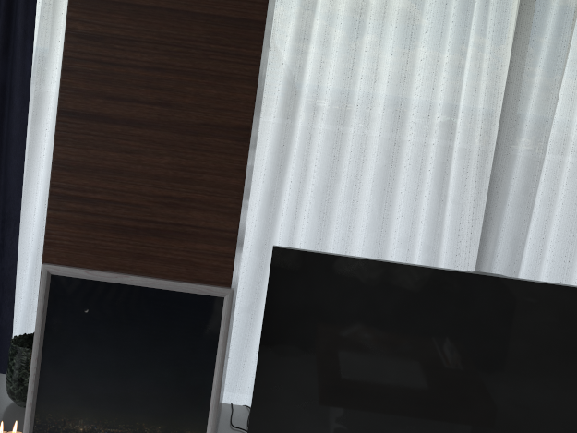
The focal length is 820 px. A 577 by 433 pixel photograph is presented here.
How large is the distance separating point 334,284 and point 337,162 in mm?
1332

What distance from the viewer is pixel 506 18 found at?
345 cm

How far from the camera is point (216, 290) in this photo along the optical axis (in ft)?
7.00

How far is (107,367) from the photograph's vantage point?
2.18 metres

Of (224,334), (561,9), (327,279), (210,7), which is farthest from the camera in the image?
(561,9)

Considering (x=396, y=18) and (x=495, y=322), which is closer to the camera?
(x=495, y=322)

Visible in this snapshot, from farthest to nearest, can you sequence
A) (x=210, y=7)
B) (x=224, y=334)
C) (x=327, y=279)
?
(x=327, y=279), (x=224, y=334), (x=210, y=7)

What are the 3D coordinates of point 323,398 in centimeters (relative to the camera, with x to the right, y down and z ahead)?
(10, 51, 238)

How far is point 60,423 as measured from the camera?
86.6 inches

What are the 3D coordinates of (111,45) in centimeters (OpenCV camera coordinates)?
(-45, -43, 201)

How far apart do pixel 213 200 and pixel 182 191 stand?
84mm

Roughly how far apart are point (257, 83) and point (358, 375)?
89 cm

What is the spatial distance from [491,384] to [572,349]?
0.81 ft

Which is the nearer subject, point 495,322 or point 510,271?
point 495,322

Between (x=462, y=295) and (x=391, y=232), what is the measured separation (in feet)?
4.53

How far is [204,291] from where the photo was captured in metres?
2.13

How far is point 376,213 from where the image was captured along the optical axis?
364 centimetres

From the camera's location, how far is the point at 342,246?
12.1ft

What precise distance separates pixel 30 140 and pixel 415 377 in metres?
2.04

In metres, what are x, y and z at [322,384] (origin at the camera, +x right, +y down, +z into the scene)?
(0.10, 0.47, 2.37)

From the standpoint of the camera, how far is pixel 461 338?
2.34 meters

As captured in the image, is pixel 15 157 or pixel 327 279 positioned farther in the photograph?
pixel 15 157

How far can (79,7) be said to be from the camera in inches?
78.6
